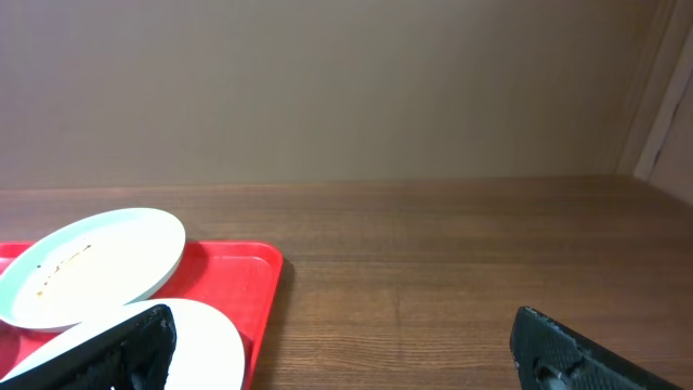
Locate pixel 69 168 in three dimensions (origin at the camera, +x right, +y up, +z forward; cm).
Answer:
(-48.4, 4.5, 61.6)

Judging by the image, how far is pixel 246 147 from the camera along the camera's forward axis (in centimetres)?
60.1

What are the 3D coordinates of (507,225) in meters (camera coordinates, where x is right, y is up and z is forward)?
(0.226, -0.044, 0.482)

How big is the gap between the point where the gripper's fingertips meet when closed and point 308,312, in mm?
269

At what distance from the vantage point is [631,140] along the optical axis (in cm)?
59.4

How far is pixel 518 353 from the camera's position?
92 millimetres

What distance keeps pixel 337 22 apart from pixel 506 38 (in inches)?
9.99

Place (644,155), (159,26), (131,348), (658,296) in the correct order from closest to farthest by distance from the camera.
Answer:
1. (131,348)
2. (658,296)
3. (159,26)
4. (644,155)

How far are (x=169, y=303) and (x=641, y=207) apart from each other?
25.18 inches

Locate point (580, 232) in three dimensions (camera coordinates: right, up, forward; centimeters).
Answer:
(31.4, -5.1, 46.1)

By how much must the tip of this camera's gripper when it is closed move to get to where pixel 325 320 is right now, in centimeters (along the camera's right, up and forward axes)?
(-1.7, -8.7, 24.5)

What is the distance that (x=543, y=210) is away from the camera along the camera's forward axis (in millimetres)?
516

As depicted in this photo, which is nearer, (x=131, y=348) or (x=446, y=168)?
(x=131, y=348)

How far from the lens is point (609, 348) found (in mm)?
300

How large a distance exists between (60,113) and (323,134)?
0.434 m

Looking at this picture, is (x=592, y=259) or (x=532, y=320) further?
(x=592, y=259)

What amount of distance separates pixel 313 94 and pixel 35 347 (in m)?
0.448

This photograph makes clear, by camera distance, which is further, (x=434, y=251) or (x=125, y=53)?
(x=125, y=53)

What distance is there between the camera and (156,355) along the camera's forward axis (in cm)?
8.6

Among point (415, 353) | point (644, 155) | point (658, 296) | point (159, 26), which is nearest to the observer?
point (415, 353)

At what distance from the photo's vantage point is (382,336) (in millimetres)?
320

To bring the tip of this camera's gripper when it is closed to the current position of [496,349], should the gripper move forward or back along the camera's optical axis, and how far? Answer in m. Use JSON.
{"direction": "forward", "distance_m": 0.209}

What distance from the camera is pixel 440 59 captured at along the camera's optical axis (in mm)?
536

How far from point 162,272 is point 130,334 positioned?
12.57 inches

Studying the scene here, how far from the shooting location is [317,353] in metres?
0.305

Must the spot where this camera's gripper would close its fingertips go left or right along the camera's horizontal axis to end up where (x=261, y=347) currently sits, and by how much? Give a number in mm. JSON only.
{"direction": "left", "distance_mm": 73}

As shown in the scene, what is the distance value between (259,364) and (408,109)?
0.432 metres
